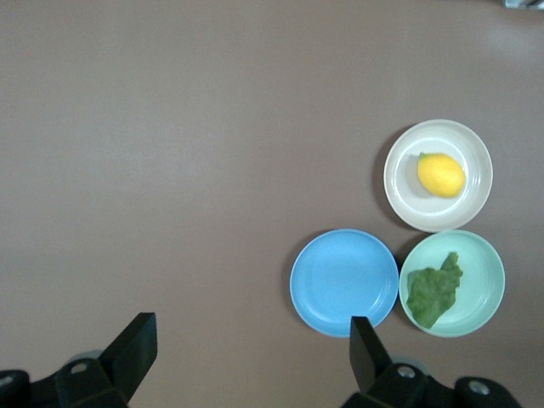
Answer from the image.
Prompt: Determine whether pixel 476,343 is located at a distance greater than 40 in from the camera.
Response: no

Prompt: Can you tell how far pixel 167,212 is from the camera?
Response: about 23.5 in

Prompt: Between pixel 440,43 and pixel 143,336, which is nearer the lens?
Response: pixel 143,336

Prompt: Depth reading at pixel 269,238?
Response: about 23.9 in

